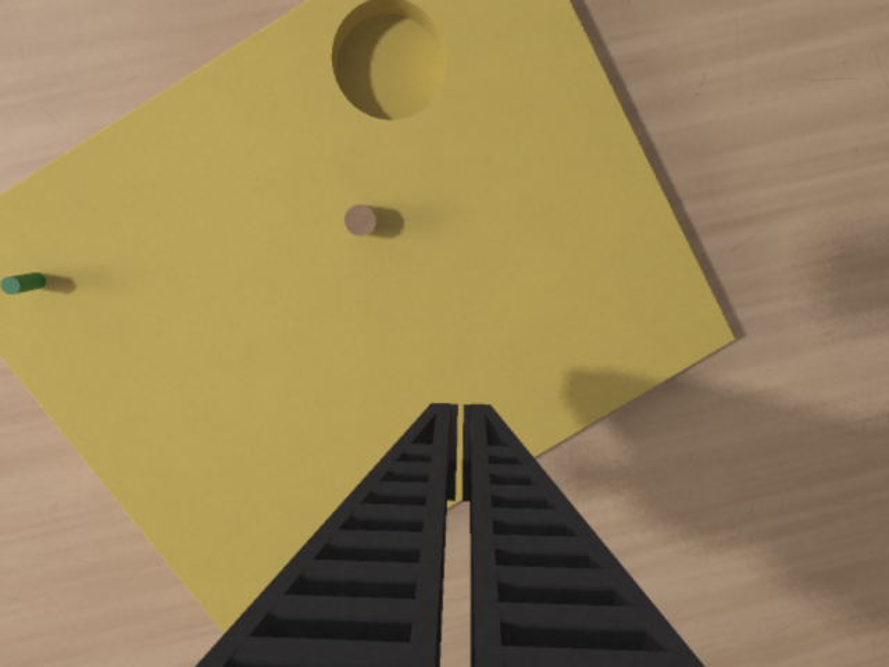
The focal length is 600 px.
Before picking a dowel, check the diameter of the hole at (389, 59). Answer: 3.2 centimeters
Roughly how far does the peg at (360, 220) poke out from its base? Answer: 1.1 centimeters
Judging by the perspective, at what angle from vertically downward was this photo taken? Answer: 12 degrees
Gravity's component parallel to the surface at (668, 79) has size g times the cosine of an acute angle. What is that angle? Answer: 90 degrees
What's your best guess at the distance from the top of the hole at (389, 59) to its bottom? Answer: 1.4 centimeters
